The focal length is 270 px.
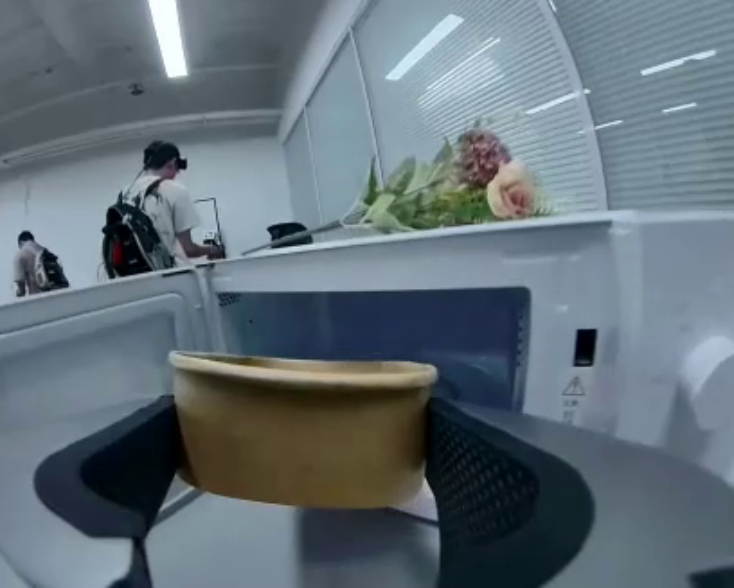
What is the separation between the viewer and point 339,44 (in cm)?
160.9

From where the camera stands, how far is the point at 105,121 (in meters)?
2.279

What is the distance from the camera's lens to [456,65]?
0.993 metres

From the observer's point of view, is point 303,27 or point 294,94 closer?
point 303,27

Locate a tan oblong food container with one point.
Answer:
(301, 428)

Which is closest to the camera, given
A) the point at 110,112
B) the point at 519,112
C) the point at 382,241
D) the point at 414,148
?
the point at 382,241

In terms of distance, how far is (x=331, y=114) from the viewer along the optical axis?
2.086m

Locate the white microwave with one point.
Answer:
(655, 317)

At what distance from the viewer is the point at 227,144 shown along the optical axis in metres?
3.412

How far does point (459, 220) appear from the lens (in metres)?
0.286

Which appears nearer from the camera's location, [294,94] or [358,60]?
[358,60]

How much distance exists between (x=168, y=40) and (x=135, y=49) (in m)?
1.673

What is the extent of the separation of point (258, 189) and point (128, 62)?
9.071 ft

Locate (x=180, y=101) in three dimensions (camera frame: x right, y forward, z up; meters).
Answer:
(-2.564, 2.782, 2.853)

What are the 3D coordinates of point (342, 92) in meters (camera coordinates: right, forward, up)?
(-0.117, 1.828, 1.574)

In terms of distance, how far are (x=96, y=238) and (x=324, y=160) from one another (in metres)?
3.543

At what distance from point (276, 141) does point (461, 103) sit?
362.1 cm

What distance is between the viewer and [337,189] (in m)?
2.383

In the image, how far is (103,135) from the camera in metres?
2.165
